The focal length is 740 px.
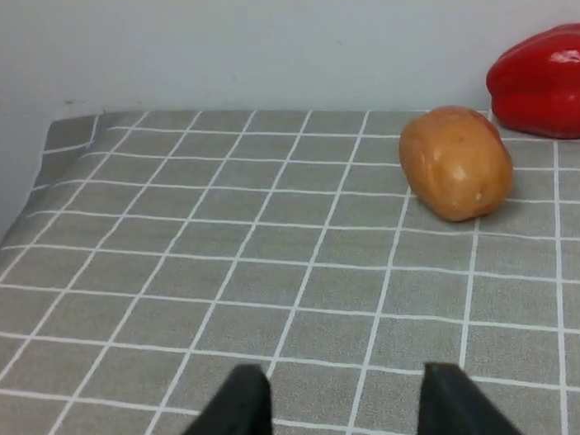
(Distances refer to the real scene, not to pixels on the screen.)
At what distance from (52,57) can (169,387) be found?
36.0 centimetres

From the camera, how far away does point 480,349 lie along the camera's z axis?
1.184 ft

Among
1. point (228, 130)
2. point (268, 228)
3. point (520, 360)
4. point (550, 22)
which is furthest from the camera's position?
point (228, 130)

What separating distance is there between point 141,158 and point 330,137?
5.57 inches

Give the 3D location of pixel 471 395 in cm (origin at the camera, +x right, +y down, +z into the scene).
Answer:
(2.5, 2.5, 10.2)

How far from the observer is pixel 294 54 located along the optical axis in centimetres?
57.8

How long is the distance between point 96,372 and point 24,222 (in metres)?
0.166

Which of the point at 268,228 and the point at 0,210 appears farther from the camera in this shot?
the point at 0,210

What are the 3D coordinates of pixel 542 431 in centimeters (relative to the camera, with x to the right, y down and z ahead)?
(11.0, 9.3, 31.7)

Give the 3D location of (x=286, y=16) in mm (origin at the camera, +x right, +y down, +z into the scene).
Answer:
(-2, -150, 560)

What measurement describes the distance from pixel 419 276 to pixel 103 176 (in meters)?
0.256

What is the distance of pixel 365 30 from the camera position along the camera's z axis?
0.553m

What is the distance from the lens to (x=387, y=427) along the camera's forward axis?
1.086 ft

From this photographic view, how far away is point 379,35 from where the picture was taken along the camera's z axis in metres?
0.554

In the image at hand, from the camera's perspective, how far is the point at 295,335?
1.270 feet

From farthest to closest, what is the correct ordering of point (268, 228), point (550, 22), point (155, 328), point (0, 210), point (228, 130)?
1. point (0, 210)
2. point (228, 130)
3. point (550, 22)
4. point (268, 228)
5. point (155, 328)

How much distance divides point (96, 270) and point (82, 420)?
0.117 metres

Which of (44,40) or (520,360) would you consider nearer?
(520,360)

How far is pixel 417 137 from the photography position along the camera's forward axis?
0.440 meters

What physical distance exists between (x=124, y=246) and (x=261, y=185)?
101 mm

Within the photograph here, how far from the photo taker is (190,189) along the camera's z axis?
1.704ft

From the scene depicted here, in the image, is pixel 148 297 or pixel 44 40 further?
pixel 44 40

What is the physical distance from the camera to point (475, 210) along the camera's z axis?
0.426 m
